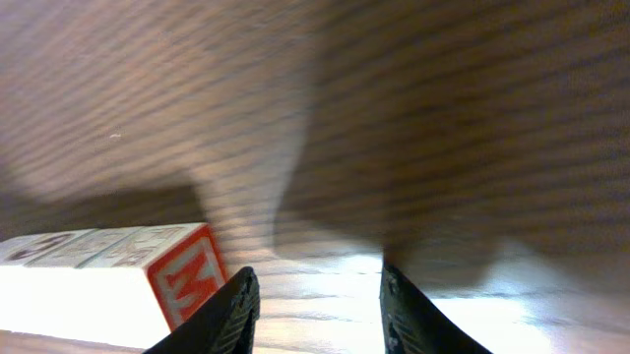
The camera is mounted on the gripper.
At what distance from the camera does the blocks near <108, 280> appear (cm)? 9 centimetres, roughly.
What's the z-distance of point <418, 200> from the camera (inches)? Point <418, 200> sits about 3 inches away.
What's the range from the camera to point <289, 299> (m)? Somewhere near 0.11 metres.
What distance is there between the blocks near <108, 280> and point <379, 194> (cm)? I'd say 8 centimetres.
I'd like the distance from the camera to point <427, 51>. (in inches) Point <427, 51> sits about 3 inches away.
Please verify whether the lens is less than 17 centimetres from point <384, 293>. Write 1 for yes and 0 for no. 1
